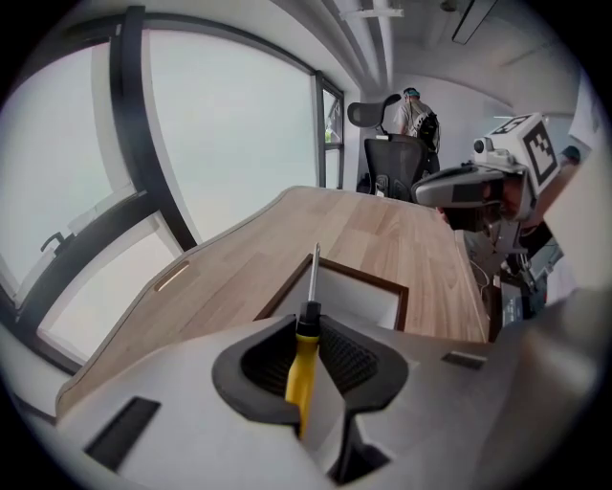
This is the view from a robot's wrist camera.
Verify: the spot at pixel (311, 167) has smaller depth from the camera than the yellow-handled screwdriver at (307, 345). no
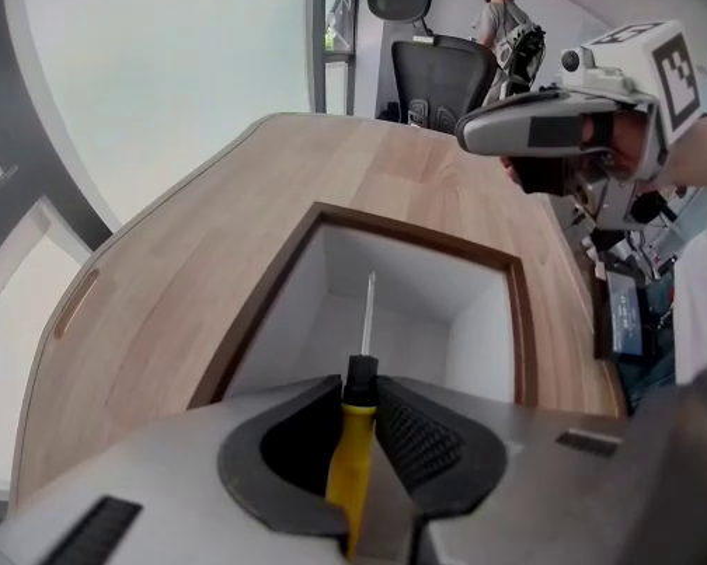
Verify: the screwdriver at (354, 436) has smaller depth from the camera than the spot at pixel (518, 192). yes
